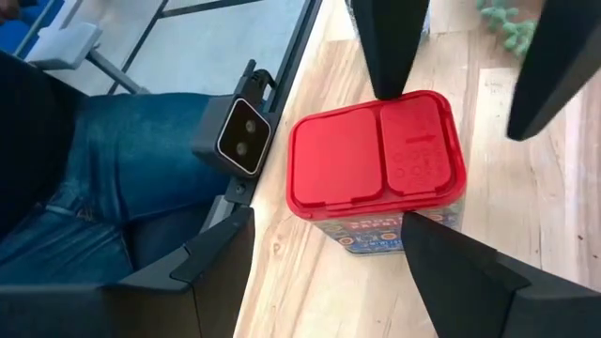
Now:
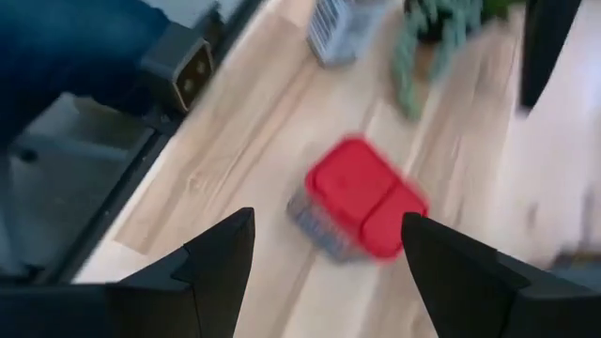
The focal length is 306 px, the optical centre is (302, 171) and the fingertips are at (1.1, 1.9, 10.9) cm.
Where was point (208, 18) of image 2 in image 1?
[245, 77]
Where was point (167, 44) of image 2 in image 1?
[206, 118]
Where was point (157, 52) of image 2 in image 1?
[199, 130]
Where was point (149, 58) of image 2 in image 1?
[195, 139]
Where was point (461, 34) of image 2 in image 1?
out of view
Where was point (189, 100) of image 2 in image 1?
[252, 164]
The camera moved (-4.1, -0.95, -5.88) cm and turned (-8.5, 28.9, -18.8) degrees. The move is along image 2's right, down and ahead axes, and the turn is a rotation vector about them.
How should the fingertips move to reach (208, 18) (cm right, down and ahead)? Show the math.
In image 1: (245, 77)
Lens distortion: small
With the camera's turn undone = (245, 77) rotated by (8.5, -28.9, 18.8) degrees = (101, -55)
Shift in x = 101 - 208 = -107 px
Pixels from centre = 101 - 302 = -201 px
Depth = (focal length · move right - pixels from centre · move ahead) / shift = (306 · (-4.1) - (-201) · (-5.88)) / (-107) = (-1254.6 - 1181.88) / (-107) = -2436.48 / (-107) = 22.8 cm
Right of the camera ≈ -7.0 cm
Down from the camera ≈ -11.6 cm
Offset = (right, down, depth) - fingertips = (-7.0, -11.6, 22.8) - (1.1, 1.9, 10.9) = (-8.1, -13.5, 11.9) cm
Between the fingers? no
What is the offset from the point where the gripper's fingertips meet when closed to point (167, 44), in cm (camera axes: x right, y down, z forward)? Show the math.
In image 1: (206, 118)
Lens distortion: small
With the camera's turn undone = (206, 118) rotated by (8.5, -28.9, 18.8) degrees = (19, -33)
Shift in x = 19 - 167 = -148 px
Pixels from centre = 19 - 302 = -283 px
Depth = (focal length · move right - pixels from centre · move ahead) / shift = (306 · (-4.1) - (-283) · (-5.88)) / (-148) = (-1254.6 - 1664.04) / (-148) = -2918.64 / (-148) = 19.7 cm
Right of the camera ≈ -8.8 cm
Down from the camera ≈ -8.3 cm
Offset = (right, down, depth) - fingertips = (-8.8, -8.3, 19.7) - (1.1, 1.9, 10.9) = (-9.9, -10.2, 8.8) cm
Between the fingers? no
